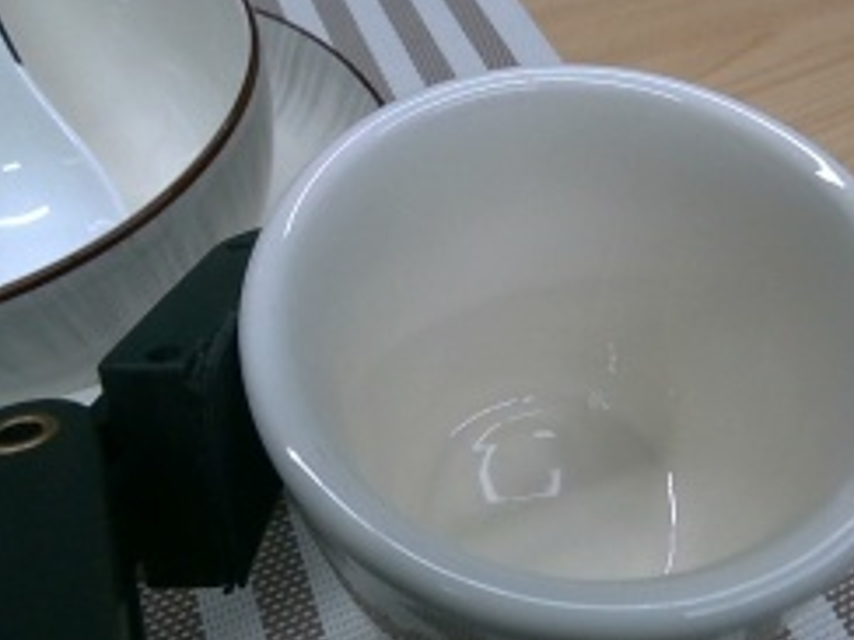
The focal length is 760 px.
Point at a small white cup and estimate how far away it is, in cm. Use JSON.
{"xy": [593, 344], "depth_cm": 12.4}
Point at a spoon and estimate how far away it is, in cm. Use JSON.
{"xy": [22, 197], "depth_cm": 16.7}
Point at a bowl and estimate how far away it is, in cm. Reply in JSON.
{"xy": [124, 12], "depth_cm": 17.8}
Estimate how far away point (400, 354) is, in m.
0.110
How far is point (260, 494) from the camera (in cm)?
8.6
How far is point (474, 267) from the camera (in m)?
0.110
